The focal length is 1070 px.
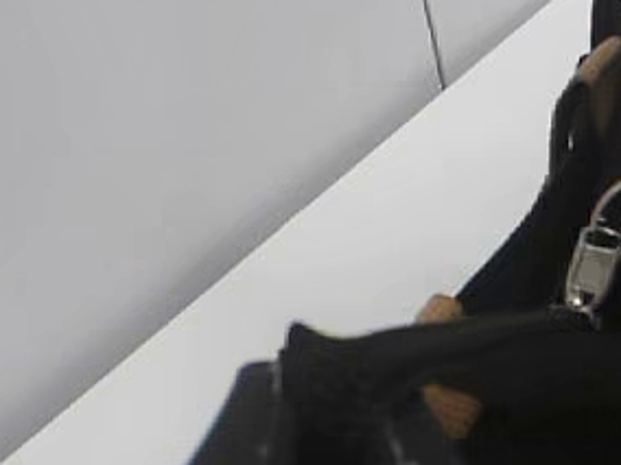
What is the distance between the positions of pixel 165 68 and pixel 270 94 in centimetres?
7.2

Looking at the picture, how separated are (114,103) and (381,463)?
43.3cm

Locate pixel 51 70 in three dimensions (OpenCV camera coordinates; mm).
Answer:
(-116, -73, 478)

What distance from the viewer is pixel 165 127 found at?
1.747 ft

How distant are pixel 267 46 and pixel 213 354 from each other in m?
0.16

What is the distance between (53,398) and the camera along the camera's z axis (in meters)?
0.55

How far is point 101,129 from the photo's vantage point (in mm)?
507

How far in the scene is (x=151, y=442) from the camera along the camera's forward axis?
490 millimetres

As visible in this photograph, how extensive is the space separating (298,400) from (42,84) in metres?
0.40

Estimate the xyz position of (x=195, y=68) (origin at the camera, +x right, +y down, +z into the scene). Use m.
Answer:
(-0.058, -0.082, 0.532)

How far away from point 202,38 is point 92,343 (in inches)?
6.51

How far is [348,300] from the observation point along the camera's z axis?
52.9 cm

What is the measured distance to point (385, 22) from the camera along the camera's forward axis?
613 mm

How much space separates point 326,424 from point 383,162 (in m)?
0.50

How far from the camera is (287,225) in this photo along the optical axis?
579 mm

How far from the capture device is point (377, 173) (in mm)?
597

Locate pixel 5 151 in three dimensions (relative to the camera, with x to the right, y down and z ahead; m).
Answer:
(-0.136, -0.036, 0.477)

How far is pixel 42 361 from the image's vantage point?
534mm
